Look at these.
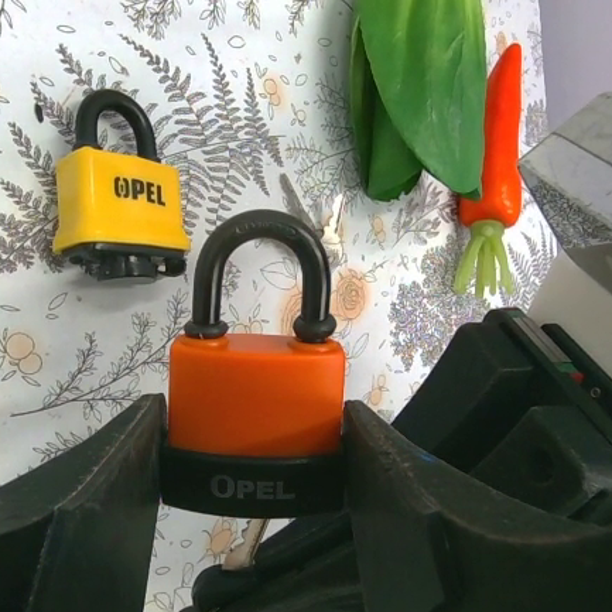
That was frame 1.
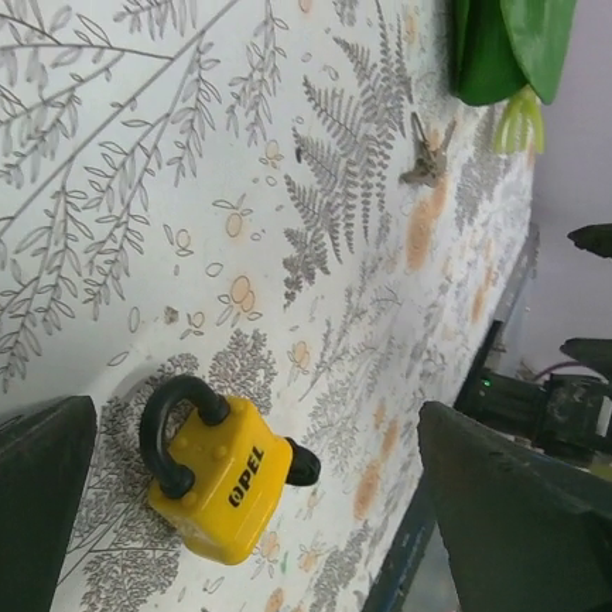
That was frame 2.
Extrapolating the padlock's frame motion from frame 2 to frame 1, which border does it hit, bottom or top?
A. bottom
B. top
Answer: B. top
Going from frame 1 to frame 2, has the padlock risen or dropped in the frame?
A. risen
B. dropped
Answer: B. dropped
